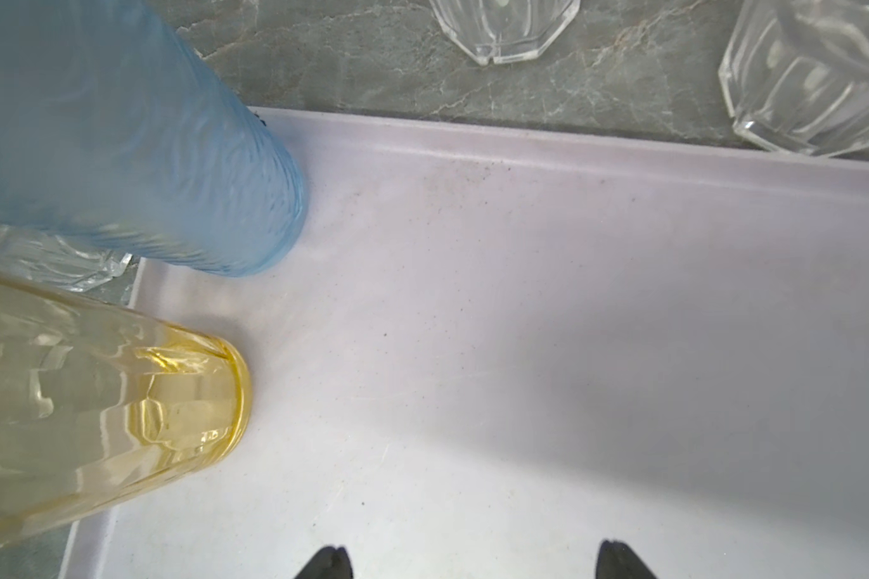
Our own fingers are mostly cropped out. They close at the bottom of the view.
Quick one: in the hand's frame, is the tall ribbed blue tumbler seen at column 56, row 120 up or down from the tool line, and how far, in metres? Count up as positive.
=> 0.083
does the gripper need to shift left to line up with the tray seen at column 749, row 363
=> No.
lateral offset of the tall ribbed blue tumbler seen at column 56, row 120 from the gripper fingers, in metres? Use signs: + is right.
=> -0.100
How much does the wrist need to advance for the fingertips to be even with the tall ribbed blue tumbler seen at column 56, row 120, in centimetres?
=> 4.7
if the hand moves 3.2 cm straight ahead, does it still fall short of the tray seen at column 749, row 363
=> Yes.
